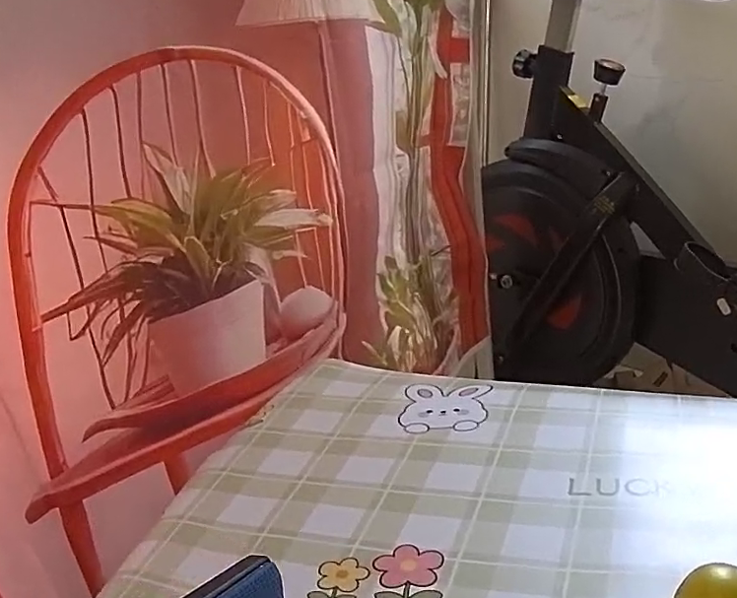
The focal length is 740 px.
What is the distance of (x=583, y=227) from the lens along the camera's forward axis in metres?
1.216

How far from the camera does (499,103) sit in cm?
159.5

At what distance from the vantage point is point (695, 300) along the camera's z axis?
1.144 m

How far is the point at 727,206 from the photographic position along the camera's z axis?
133.5 cm

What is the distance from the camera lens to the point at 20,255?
1.840 feet

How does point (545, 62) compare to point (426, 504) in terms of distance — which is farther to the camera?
point (545, 62)

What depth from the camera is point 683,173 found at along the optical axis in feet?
4.531

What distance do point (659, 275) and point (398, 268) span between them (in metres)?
0.464

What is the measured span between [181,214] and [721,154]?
3.553ft

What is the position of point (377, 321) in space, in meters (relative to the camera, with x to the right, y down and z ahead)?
(0.012, 0.030, 0.998)

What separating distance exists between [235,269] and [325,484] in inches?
11.88

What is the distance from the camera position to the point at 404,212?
3.561 ft

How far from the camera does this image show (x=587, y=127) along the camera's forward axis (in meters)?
1.201

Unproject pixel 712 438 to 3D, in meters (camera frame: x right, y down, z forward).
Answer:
(0.244, 0.097, 0.478)

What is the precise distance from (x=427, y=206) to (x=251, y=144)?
492mm

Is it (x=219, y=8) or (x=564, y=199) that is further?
(x=564, y=199)

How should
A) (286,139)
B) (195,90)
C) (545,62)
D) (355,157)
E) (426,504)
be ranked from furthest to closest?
(545,62)
(355,157)
(286,139)
(195,90)
(426,504)

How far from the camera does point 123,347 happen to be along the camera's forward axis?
2.131ft

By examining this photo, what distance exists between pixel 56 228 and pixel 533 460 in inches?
16.84

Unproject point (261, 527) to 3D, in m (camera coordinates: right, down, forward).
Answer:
(-0.072, 0.144, 0.458)

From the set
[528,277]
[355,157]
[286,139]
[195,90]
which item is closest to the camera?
[195,90]

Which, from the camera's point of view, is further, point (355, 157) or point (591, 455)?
point (355, 157)

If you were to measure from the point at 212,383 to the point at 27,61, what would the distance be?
0.355 m
